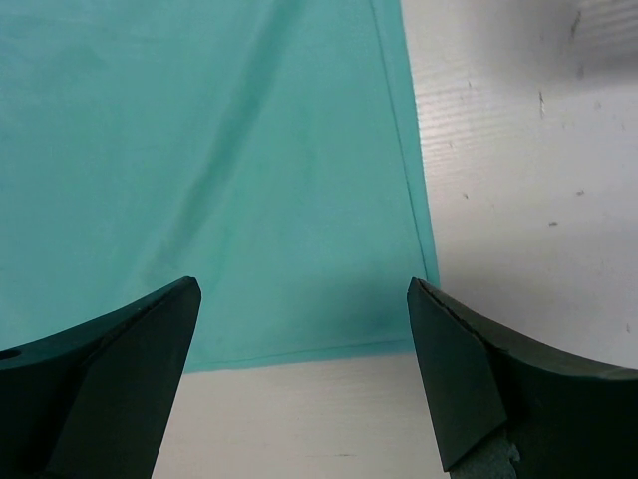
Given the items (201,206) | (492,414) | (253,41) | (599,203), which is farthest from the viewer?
(201,206)

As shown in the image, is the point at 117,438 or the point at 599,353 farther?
the point at 599,353

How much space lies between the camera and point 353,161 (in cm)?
25.3

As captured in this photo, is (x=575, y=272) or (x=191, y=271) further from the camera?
(x=191, y=271)

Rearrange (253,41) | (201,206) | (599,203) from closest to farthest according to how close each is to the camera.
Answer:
(599,203)
(253,41)
(201,206)

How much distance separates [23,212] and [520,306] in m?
0.392

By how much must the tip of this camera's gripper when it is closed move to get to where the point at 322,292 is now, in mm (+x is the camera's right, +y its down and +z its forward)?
(8, 16, 120)

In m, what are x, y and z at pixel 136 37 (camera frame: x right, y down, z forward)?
(-0.134, -0.152, 0.283)

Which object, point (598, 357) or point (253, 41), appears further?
point (253, 41)

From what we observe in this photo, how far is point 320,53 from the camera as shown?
0.250m

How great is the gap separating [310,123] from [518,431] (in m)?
0.223

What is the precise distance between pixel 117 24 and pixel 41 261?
0.203 m

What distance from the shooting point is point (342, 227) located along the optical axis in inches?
10.24

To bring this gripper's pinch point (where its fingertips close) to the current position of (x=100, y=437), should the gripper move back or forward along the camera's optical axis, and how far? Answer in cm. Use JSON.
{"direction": "back", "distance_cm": 6.6}

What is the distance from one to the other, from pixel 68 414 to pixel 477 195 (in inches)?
8.89

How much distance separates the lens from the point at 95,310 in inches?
12.61

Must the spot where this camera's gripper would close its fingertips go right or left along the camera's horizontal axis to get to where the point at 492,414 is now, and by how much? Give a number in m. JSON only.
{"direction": "right", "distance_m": 0.042}

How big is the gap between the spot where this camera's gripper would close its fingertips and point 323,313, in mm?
125

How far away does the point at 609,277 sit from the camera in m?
0.223

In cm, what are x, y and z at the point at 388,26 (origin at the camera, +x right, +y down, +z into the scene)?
(4.2, -13.4, 23.8)

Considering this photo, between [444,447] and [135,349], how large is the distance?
8.9 centimetres

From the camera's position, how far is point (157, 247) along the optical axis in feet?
0.980

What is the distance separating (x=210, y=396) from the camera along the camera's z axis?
303 millimetres

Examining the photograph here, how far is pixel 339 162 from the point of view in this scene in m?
0.255

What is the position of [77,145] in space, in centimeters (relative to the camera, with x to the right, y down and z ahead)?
(-19.2, -8.0, 30.7)

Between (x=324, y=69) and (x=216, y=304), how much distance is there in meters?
0.182

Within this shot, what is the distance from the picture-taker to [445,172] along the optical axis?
0.239 m
